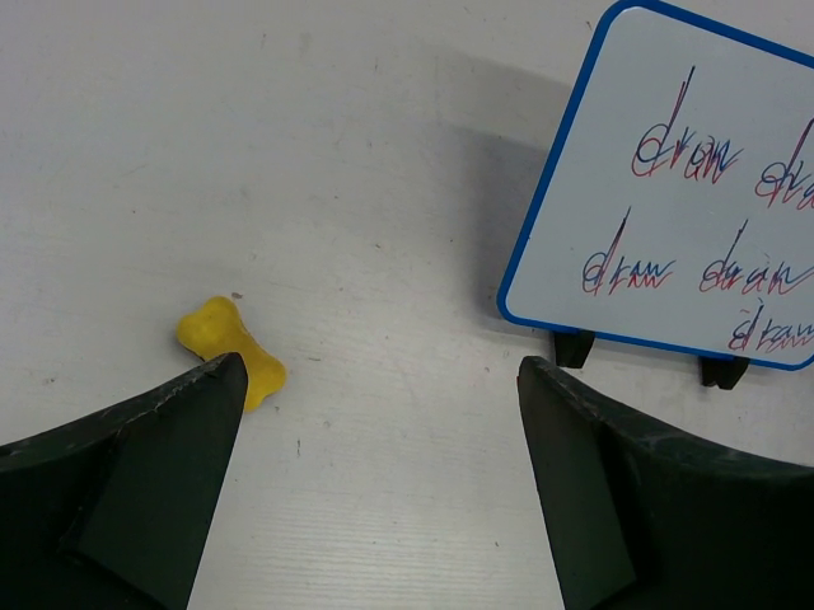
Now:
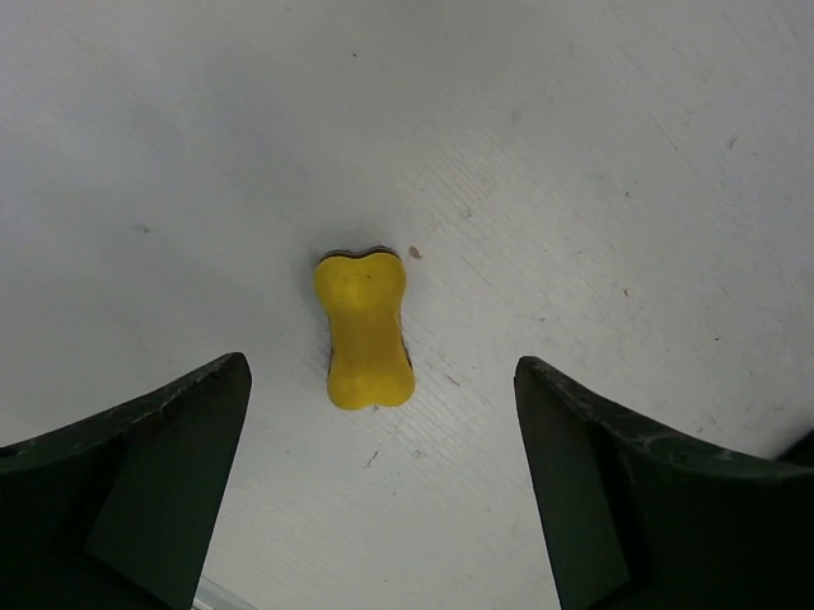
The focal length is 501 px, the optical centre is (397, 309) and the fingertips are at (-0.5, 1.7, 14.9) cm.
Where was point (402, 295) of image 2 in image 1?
[239, 316]
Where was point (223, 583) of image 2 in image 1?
out of view
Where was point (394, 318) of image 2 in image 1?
[243, 332]
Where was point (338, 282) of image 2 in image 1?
[194, 330]
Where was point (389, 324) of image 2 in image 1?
[242, 337]
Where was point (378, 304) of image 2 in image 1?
[226, 328]
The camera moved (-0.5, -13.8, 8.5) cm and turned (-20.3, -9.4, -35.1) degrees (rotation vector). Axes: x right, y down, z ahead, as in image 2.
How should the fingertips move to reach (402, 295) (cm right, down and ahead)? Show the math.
In image 1: (239, 316)
Lens distortion: small
Corrected for the turn = (239, 316) rotated by (20.3, 9.4, 35.1) degrees = (393, 71)
Shift in y = 71 − 295 = -224 px
Pixels from centre = 71 − 309 = -238 px
Depth = (focal length × move down − pixels from centre × move ahead) ÷ shift = (501 × (-13.8) − (-238) × 8.5) ÷ (-224) = (-6913.8 − (-2023)) ÷ (-224) = -4890.8 ÷ (-224) = 21.8 cm
Right of the camera = (x − centre x) × depth ÷ focal length = (402 − 397) × 21.8 ÷ 501 = 0.2 cm
Down from the camera = (y − centre y) × depth ÷ focal length = (295 − 309) × 21.8 ÷ 501 = -0.6 cm
From the fingertips = (right, down, depth) − fingertips = (0.2, -0.6, 21.8) − (-0.5, 1.7, 14.9) = (0.7, -2.3, 6.9) cm
Would closing now pinch that exact spot? no
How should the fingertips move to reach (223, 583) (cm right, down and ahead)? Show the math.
In image 1: out of view, so can't triangulate
Depth ≈ 27.7 cm
Right of the camera ≈ -9.8 cm
Down from the camera ≈ 15.4 cm
From the fingertips = (right, down, depth) − fingertips = (-9.8, 15.4, 27.7) − (-0.5, 1.7, 14.9) = (-9.3, 13.7, 12.8) cm
Would closing now pinch that exact spot? no
